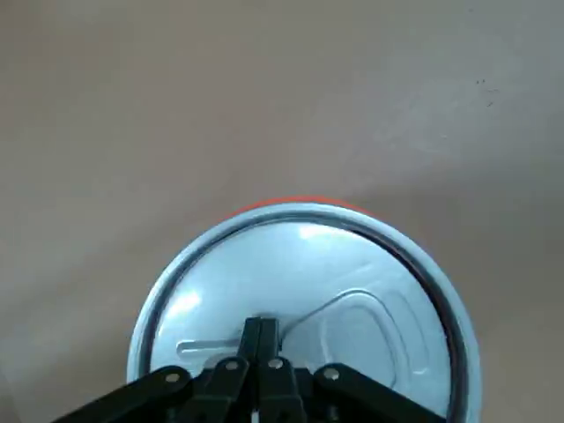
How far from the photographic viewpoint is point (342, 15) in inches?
14.99

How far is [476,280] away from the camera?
0.356 m

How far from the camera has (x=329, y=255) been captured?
16.2 cm

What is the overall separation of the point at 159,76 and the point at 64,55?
0.115 metres

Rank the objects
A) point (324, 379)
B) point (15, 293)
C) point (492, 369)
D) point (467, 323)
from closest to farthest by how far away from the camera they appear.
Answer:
point (324, 379) → point (467, 323) → point (492, 369) → point (15, 293)

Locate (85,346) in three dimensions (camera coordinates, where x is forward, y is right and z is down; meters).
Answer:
(0.368, -0.216, 0.146)

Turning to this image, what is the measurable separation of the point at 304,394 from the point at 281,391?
0.043 feet

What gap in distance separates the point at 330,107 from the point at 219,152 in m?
0.131

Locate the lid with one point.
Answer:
[290, 255]

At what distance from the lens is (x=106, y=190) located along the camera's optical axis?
378 mm

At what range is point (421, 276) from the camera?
162 mm

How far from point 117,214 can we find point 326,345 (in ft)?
0.994

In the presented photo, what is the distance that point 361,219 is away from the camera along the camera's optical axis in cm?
16.2

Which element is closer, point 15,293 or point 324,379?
point 324,379

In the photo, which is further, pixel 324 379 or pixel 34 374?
pixel 34 374

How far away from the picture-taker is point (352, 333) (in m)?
0.160

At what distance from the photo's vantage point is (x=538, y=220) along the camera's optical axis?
358 mm

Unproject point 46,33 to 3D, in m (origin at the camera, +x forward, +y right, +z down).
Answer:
(0.392, -0.274, -0.207)
